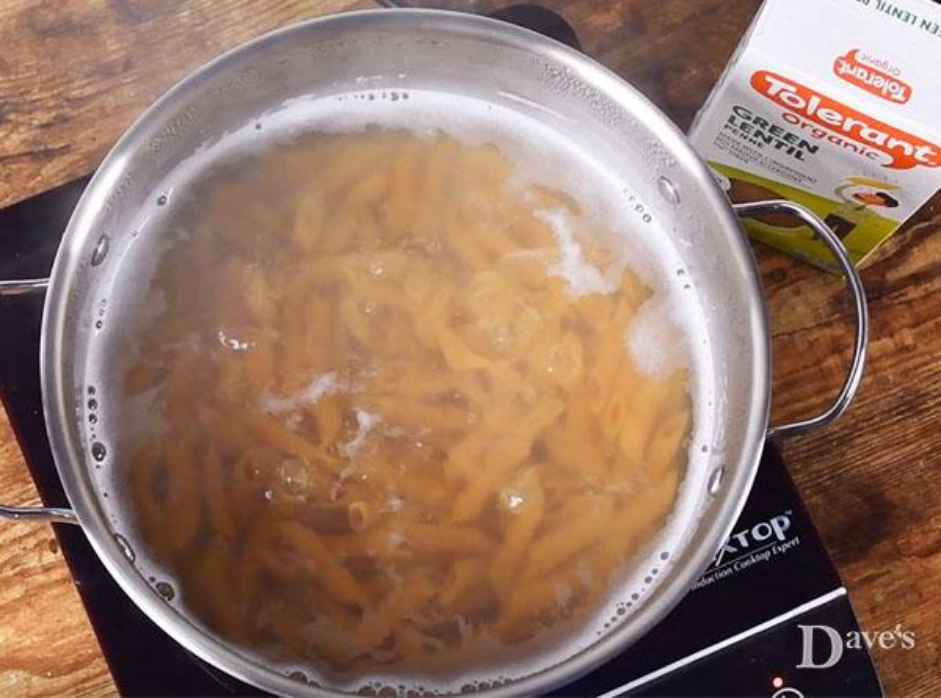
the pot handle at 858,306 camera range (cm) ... 71.7
